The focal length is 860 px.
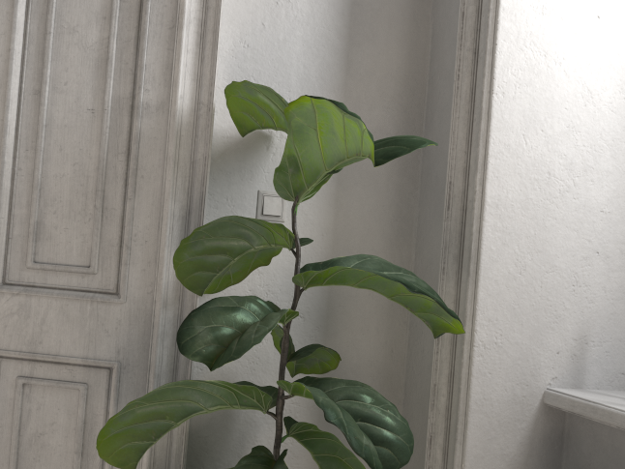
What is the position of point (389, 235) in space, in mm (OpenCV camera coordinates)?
(214, 3, 2425)

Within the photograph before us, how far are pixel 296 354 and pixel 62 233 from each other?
759 mm

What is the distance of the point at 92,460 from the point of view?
2.24 meters

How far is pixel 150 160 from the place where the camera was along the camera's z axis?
2.24 meters

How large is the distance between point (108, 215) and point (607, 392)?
1346mm

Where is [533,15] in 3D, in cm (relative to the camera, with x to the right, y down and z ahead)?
(54, -53, 215)

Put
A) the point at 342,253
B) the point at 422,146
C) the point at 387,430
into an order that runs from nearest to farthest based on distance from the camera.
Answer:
the point at 422,146 < the point at 387,430 < the point at 342,253

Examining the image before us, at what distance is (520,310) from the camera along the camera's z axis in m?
2.14

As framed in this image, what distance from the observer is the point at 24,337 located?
2.25 metres

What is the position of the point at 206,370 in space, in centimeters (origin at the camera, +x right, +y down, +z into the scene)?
(-28, 36, 226)

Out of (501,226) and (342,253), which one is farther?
(342,253)

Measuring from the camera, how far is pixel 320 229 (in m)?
2.36

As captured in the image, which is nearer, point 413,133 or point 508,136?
point 508,136

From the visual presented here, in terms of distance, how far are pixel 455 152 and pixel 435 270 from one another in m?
0.33

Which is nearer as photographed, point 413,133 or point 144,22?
point 144,22

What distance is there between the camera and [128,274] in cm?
223

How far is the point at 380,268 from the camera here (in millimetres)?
1989

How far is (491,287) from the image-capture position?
2.11 m

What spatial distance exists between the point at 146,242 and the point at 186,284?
0.63ft

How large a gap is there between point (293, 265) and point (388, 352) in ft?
1.22

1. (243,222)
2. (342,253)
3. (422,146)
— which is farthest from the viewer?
(342,253)

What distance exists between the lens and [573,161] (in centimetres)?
218

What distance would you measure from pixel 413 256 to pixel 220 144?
632 millimetres
